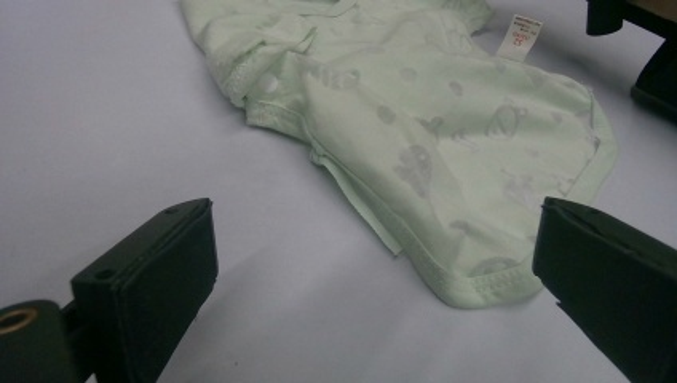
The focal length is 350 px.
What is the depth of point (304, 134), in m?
0.153
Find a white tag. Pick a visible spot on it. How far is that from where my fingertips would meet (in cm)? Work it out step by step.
Where the fingertips would meet: at (368, 214), depth ≈ 11.4 cm
White tag: at (519, 39), depth ≈ 23.8 cm
Forward = object depth - fingertip depth = 23.8 - 11.4 = 12.4 cm
Right of the fingertips ≈ 11.5 cm
Down from the fingertips ≈ -11.3 cm
Distance = sqrt(forward^2 + right^2 + down^2) = sqrt(12.4^2 + 11.5^2 + (-11.3)^2) = 20.3 cm
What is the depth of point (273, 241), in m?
0.125
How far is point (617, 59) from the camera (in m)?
0.319
